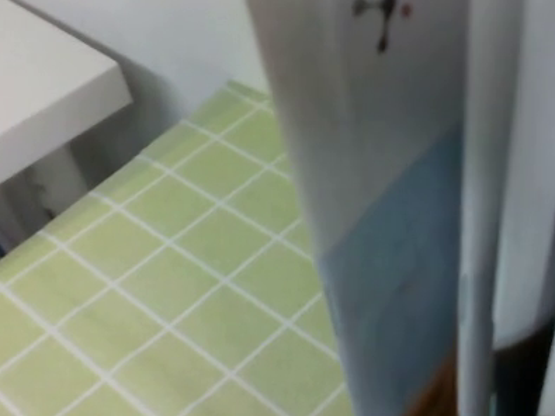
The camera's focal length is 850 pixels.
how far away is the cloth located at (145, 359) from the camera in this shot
The cloth located at (145, 359) sits about 42.3 centimeters away.
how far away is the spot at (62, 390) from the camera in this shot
The spot at (62, 390) sits about 41.9 centimeters away.
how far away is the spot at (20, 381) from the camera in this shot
The spot at (20, 381) sits about 42.8 centimeters away.
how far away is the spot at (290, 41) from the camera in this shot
The spot at (290, 41) sits about 10.2 centimeters away.
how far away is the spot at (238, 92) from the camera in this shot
The spot at (238, 92) sits about 56.8 centimeters away.
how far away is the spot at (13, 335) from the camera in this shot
The spot at (13, 335) sits about 45.2 centimeters away.
